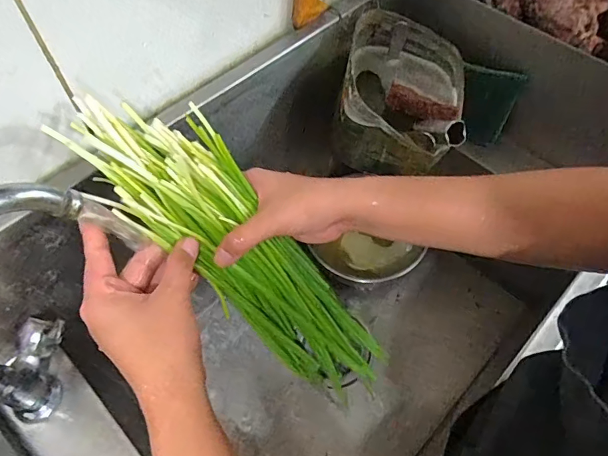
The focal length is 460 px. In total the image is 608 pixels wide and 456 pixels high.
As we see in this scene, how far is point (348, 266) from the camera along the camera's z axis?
28.23 inches

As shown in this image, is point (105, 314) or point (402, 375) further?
point (402, 375)

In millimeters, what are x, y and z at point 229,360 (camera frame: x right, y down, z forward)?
(-104, 186, 641)

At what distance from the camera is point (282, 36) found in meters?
0.498

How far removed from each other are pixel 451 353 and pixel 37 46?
1.976ft

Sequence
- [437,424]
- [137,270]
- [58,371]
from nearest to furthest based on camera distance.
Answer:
[137,270]
[58,371]
[437,424]

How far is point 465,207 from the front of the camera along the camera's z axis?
1.143ft

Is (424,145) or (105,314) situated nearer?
(105,314)

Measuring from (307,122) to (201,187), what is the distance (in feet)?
1.088

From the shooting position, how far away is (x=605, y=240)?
31.1 cm

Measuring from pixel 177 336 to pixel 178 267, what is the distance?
53mm

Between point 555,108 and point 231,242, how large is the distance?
0.410 metres

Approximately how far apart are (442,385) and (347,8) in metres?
0.504

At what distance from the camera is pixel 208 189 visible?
354 mm

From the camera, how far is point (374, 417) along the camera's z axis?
0.599m

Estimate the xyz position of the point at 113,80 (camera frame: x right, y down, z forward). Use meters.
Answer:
(-0.160, -0.123, 0.384)

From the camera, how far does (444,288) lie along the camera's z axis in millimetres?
700

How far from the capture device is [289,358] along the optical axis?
44.8cm

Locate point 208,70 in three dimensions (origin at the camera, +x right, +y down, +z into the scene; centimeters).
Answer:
(-9.4, -15.6, 45.3)

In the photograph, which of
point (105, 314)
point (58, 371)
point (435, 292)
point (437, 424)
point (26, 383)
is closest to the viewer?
point (105, 314)

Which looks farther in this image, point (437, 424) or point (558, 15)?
point (437, 424)

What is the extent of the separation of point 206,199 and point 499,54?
375mm

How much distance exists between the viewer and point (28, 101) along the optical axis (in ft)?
1.120
